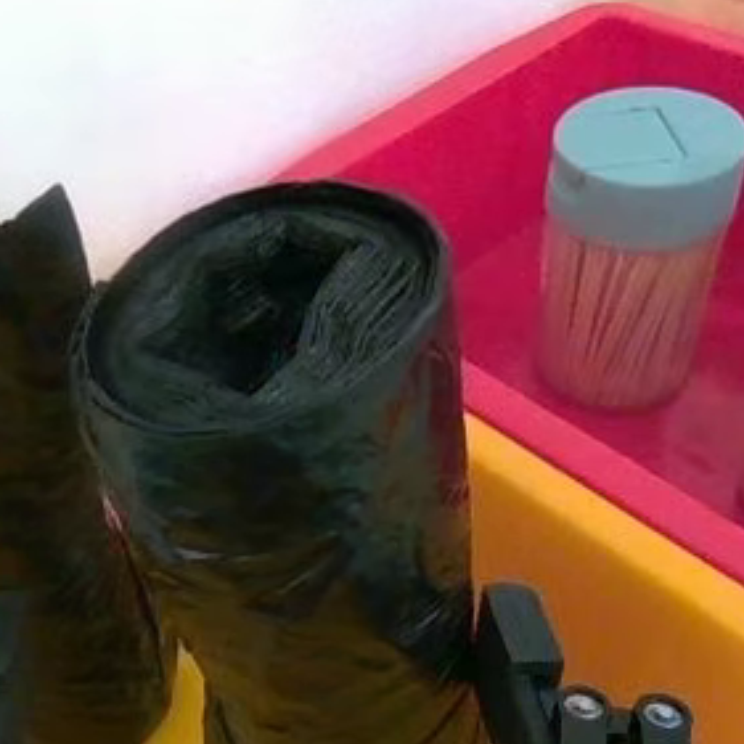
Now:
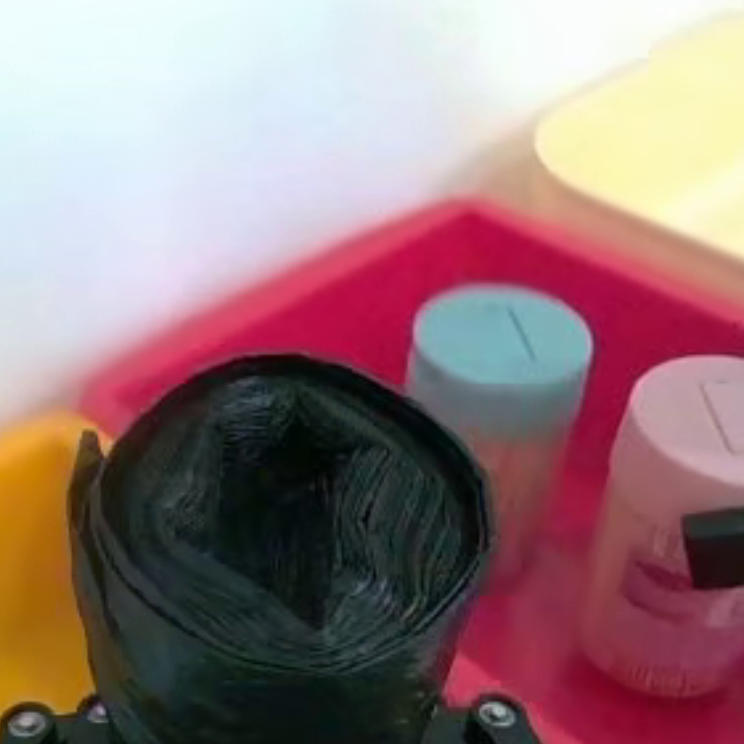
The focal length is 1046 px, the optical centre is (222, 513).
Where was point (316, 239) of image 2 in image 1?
[445, 58]
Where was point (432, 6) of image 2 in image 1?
out of view
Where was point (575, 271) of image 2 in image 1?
[730, 68]
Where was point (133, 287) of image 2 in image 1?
[260, 115]
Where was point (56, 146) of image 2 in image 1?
out of view
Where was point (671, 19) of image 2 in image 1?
out of view
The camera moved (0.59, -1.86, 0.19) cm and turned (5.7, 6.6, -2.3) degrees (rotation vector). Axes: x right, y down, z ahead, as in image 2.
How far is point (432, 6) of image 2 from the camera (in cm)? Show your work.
Match in image 1: out of view, so can't triangulate
Depth by eye ≈ 34.9 cm
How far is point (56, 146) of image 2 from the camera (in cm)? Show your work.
Match in image 1: out of view, so can't triangulate
Depth by eye ≈ 27.0 cm
